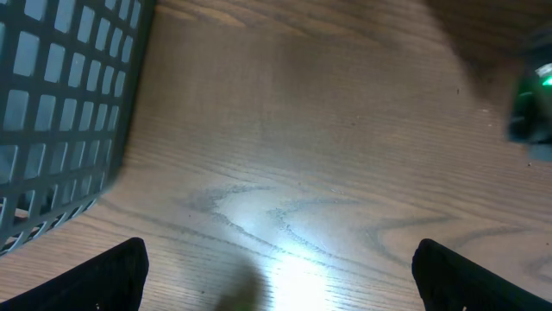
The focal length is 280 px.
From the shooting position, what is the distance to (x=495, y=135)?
0.32 meters

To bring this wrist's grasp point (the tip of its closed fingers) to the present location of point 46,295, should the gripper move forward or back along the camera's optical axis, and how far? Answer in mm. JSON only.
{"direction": "back", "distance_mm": 35}

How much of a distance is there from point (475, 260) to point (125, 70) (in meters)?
0.45

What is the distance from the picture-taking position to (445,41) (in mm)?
317

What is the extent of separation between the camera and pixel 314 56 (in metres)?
0.33

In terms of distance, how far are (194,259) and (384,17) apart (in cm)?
36.9

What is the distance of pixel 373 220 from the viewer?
33.5cm

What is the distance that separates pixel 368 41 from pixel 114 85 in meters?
0.28

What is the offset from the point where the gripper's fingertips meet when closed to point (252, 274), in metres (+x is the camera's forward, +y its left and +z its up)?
(0.253, 0.031, -0.113)

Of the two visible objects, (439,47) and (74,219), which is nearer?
(439,47)

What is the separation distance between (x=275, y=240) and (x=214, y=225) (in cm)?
7.8

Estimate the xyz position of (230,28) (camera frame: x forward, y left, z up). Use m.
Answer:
(0.331, 0.056, 0.151)

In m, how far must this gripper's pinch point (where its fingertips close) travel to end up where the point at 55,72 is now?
0.21

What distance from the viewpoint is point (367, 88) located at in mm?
326

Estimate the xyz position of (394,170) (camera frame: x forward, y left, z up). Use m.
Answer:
(0.330, -0.138, -0.017)

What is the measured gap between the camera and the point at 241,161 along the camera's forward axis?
1.115ft

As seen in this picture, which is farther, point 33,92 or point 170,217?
point 170,217

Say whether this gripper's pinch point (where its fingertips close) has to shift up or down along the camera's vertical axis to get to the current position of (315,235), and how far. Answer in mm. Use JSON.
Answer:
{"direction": "down", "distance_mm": 62}

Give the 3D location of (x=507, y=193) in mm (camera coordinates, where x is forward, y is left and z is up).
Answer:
(324, -268, -44)

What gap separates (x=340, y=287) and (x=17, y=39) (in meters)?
0.37

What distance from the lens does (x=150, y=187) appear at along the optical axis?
0.35 metres

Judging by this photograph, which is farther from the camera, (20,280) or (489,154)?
(20,280)

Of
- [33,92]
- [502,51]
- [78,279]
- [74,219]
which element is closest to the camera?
[78,279]

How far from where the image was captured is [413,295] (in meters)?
0.34

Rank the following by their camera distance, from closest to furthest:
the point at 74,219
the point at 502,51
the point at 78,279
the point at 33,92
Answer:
the point at 78,279
the point at 33,92
the point at 502,51
the point at 74,219

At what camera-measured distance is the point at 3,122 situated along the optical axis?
17.1cm

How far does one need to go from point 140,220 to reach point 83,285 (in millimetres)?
315
